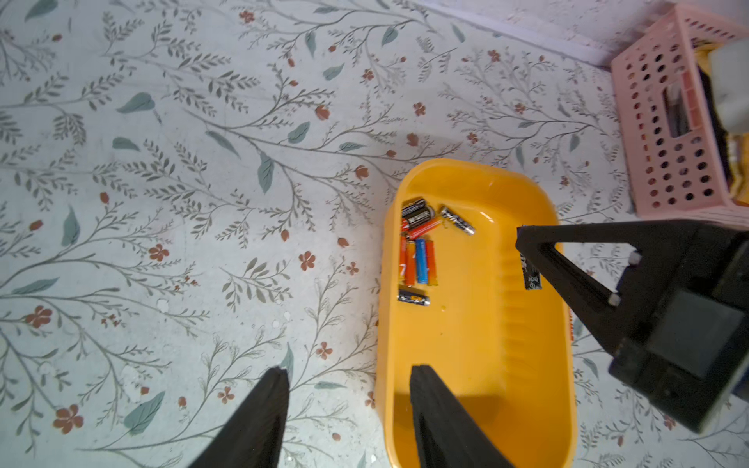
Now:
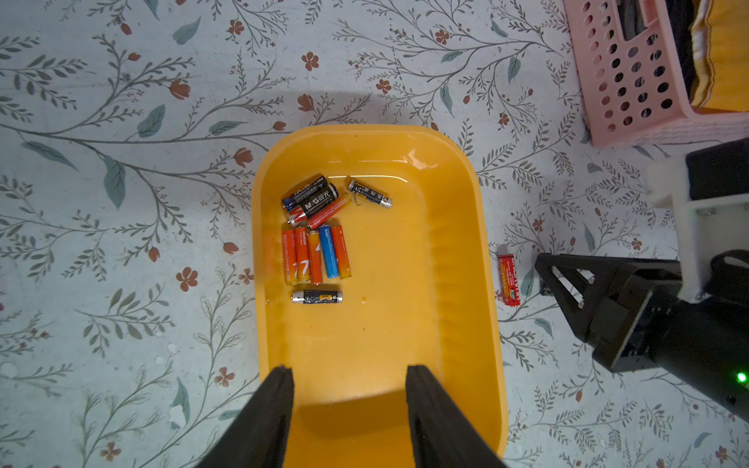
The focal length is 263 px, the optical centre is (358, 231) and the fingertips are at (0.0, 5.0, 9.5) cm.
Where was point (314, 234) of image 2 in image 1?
[412, 244]
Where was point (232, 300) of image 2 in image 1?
[338, 286]
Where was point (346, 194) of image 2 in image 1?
[439, 217]
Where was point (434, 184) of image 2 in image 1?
[510, 223]
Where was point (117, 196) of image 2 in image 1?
[265, 184]
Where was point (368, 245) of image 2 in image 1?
[452, 262]
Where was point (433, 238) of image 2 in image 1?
[505, 267]
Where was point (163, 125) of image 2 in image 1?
[306, 137]
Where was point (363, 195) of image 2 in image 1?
[452, 220]
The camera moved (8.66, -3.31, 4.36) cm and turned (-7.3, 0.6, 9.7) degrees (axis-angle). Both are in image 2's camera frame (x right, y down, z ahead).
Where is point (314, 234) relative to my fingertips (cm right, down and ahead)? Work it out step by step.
Match in image 1: (412, 244)
Lens distortion: small
Corrected for the turn = (412, 244) rotated by (7.3, -0.6, -9.7) degrees = (408, 202)
Parallax in x = 408 − 314 = 94 px
Pixels from centre = 408 − 358 = 50 px
Depth = (focal length × move right − pixels from centre × move ahead) ÷ parallax = (263 × 8.66 − 50 × 4.36) ÷ 94 = (2277.58 − 218) ÷ 94 = 2059.58 ÷ 94 = 21.9 cm
Right of the camera = (x − centre x) × depth ÷ focal length = (314 − 358) × 21.9 ÷ 263 = -3.7 cm
Down from the camera = (y − centre y) × depth ÷ focal length = (234 − 231) × 21.9 ÷ 263 = 0.2 cm
From the fingertips = (right, down, depth) − fingertips = (-3.7, 0.2, 21.9) − (0.0, 5.0, 9.5) = (-3.7, -4.8, 12.4) cm
Would closing now pinch that exact spot? no
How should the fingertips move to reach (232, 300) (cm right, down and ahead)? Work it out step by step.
Match in image 1: (338, 286)
Lens distortion: small
Corrected for the turn = (338, 286) rotated by (7.3, -0.6, -9.7) degrees = (342, 255)
Parallax in x = 342 − 232 = 110 px
Pixels from centre = 342 − 358 = -16 px
Depth = (focal length × move right − pixels from centre × move ahead) ÷ parallax = (263 × 8.66 − (-16) × 4.36) ÷ 110 = (2277.58 − (-69.76)) ÷ 110 = 2347.34 ÷ 110 = 21.3 cm
Right of the camera ≈ -10.2 cm
Down from the camera ≈ 5.3 cm
From the fingertips = (right, down, depth) − fingertips = (-10.2, 5.3, 21.3) − (0.0, 5.0, 9.5) = (-10.2, 0.3, 11.8) cm
Would closing now pinch that exact spot? no
